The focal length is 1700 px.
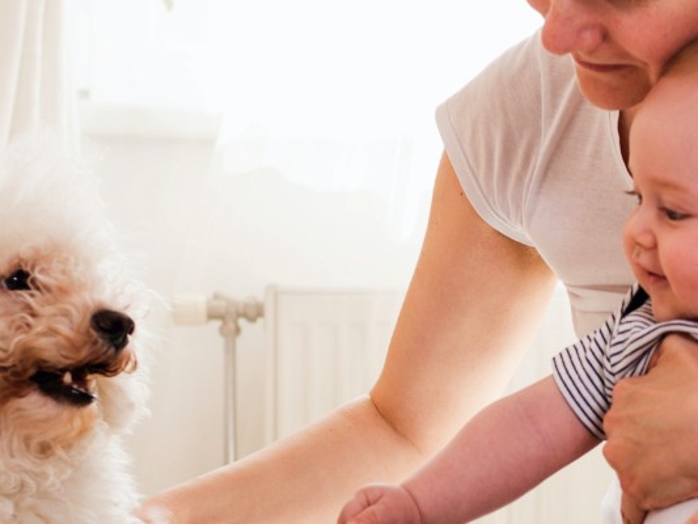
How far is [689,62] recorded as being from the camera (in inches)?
39.6

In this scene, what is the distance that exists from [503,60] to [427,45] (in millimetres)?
1341

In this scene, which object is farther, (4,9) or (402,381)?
(4,9)

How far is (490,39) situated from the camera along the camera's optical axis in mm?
2711

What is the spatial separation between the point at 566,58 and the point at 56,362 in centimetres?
60

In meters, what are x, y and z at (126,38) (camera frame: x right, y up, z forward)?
(-0.34, 0.35, 2.77)

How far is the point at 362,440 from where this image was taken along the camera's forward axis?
4.51 ft

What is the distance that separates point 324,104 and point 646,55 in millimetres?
1687

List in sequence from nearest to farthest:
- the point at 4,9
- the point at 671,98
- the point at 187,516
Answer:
the point at 671,98
the point at 187,516
the point at 4,9

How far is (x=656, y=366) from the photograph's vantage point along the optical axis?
98 centimetres

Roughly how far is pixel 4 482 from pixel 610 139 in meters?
0.55

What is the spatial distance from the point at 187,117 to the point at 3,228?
1904 mm

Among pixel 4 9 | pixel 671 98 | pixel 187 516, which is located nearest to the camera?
pixel 671 98

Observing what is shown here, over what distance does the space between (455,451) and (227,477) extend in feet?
0.91

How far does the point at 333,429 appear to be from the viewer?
1.37 m

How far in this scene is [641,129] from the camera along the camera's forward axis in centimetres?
100

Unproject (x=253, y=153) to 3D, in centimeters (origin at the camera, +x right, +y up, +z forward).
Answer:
(-14, 17, 272)

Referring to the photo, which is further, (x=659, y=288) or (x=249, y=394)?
(x=249, y=394)

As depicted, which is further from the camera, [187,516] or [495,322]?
[495,322]

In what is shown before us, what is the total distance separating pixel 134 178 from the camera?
2.77 meters

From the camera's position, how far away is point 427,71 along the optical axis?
2707 millimetres

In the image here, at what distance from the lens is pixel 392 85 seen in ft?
8.93

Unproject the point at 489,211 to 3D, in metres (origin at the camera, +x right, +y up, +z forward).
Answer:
(0.11, 0.04, 1.39)
